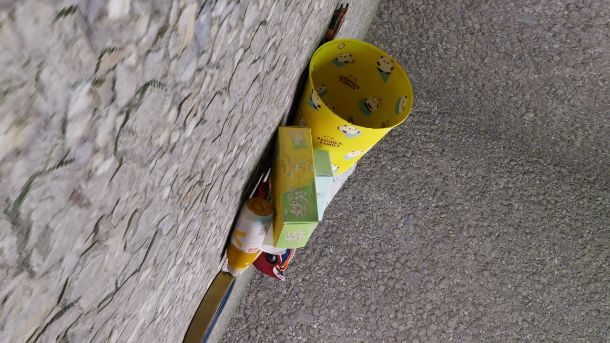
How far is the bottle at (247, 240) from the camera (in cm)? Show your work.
Edges: (261, 198), (234, 275)
True size ≈ 17.0 cm
Size in the image = √((261 − 234)² + (275 − 198)²) = 82 px
Focal length ≈ 440 px
Distance from the camera = focal length × true size ÷ size in the image = 440 × 17.0 ÷ 82 = 91.2 cm
